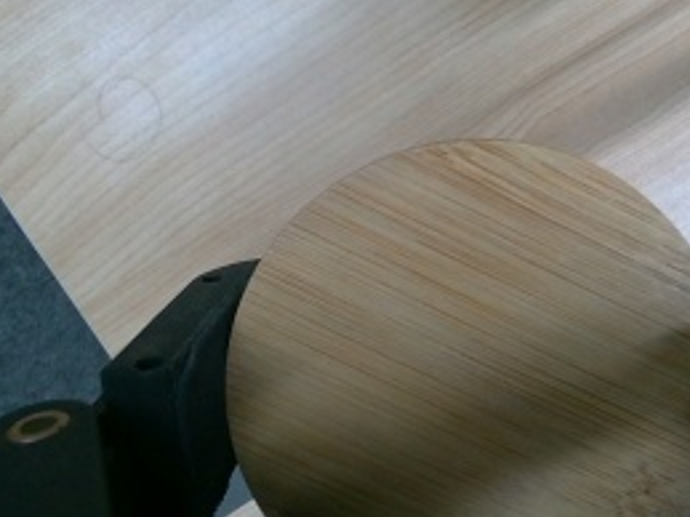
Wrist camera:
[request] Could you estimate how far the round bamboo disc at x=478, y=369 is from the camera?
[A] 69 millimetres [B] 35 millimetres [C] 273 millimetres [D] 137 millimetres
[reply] A
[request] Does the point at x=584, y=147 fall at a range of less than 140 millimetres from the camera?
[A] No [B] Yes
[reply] A
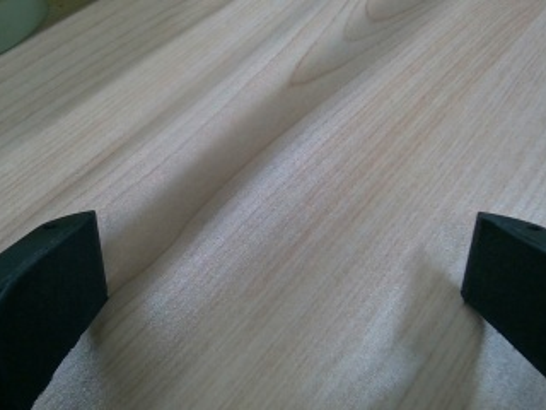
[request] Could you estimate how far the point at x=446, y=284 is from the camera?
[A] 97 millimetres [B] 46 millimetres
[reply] A
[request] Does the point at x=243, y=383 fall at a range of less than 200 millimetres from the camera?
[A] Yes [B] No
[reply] A
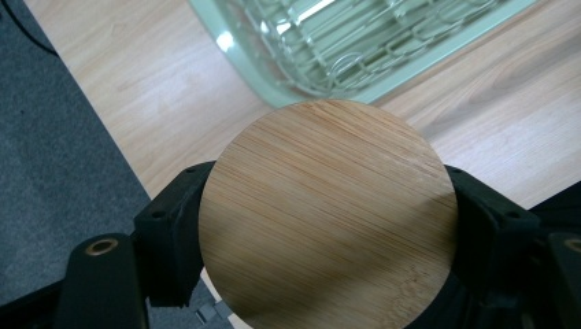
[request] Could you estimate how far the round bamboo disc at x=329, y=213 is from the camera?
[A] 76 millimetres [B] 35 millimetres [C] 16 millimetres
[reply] A
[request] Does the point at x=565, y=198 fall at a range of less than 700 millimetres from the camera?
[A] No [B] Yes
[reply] B
